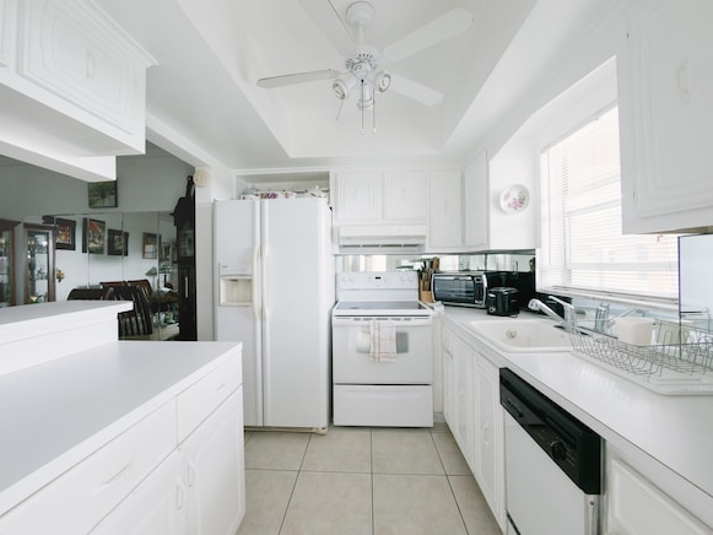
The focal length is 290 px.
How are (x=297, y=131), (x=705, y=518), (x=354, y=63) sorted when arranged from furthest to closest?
(x=297, y=131) → (x=354, y=63) → (x=705, y=518)

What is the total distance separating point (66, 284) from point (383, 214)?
9.00 feet

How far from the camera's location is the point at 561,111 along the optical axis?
161 cm

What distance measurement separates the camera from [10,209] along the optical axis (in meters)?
2.16

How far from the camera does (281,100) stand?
2319 millimetres

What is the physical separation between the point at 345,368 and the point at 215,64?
2074 millimetres

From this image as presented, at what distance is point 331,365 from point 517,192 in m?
2.00

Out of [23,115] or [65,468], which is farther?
[23,115]

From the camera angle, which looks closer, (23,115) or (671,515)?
(671,515)

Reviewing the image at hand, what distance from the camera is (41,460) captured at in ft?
1.88

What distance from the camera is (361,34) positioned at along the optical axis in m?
1.38

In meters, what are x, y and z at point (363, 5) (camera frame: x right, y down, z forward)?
(0.04, -1.28, 1.40)

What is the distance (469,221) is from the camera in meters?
2.47

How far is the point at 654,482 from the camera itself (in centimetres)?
58

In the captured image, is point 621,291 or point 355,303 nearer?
point 621,291

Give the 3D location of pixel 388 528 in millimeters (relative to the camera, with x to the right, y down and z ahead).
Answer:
(165, 1316, 1436)

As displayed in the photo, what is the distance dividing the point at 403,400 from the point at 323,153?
217cm

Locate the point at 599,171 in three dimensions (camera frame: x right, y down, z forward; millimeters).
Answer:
(1403, -555, 1595)

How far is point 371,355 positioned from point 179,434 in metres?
1.43

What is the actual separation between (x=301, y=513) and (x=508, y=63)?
253cm

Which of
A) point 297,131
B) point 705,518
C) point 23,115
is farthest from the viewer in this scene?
point 297,131

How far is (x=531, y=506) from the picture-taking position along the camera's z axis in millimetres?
1024

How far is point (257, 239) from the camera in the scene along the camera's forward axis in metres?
2.25
